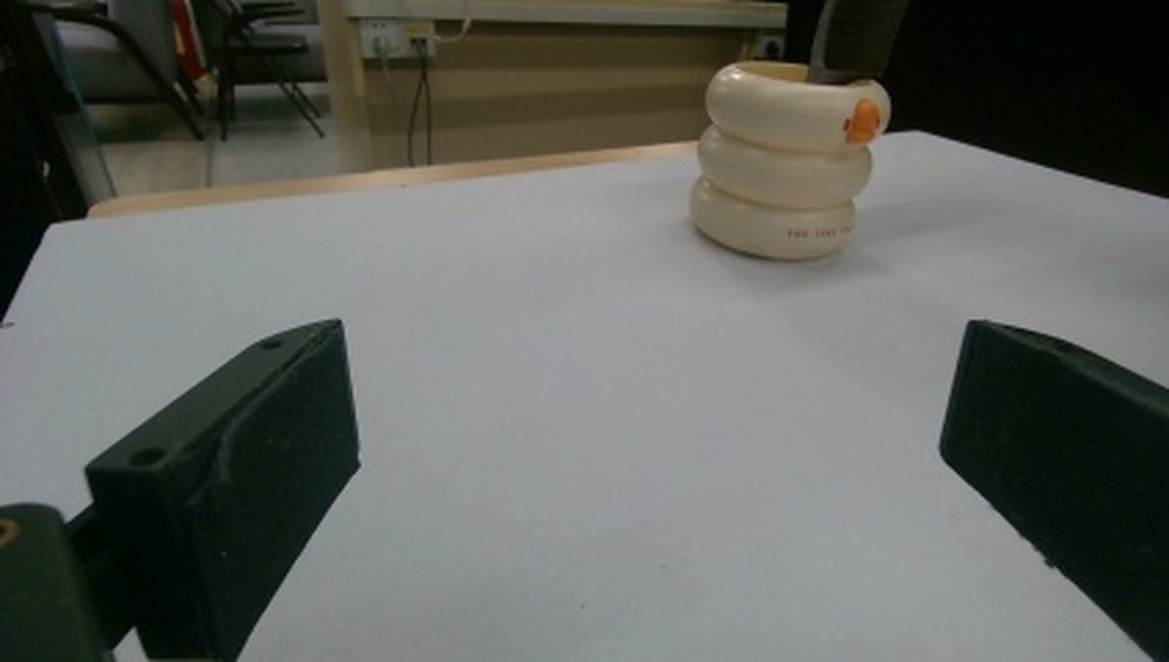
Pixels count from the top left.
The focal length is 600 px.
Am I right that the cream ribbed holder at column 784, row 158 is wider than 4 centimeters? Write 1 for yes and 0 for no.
1
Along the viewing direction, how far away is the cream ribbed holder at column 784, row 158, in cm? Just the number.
32.6
